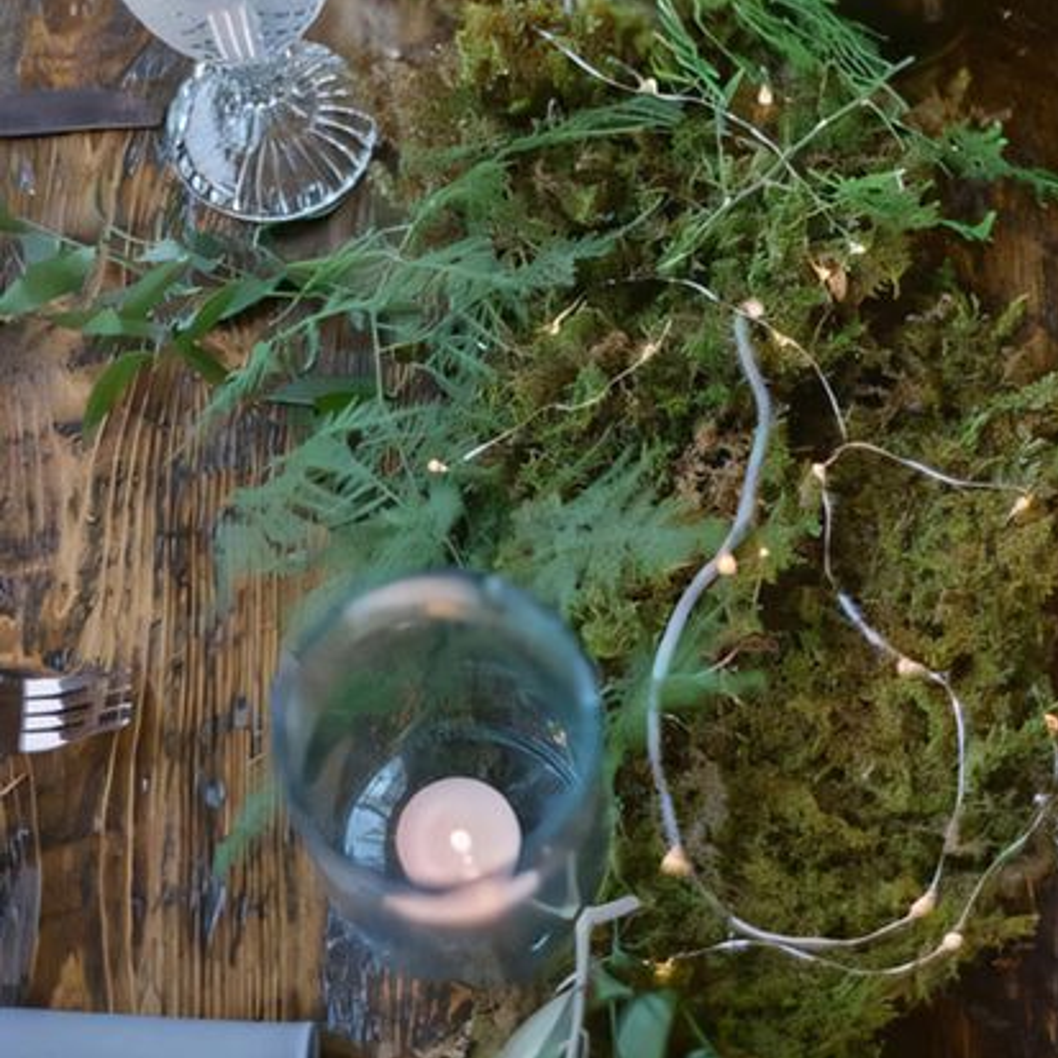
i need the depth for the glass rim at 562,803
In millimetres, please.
Somewhere near 837 mm.
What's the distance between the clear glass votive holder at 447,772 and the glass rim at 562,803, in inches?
Roughly 4.2 in in a straight line.
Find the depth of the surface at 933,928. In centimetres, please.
Looks like 92.2 cm.
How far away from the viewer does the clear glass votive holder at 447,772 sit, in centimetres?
93.7 cm, roughly.
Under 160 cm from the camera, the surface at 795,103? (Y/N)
Y.
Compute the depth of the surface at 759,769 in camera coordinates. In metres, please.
Roughly 0.938 m from the viewpoint.
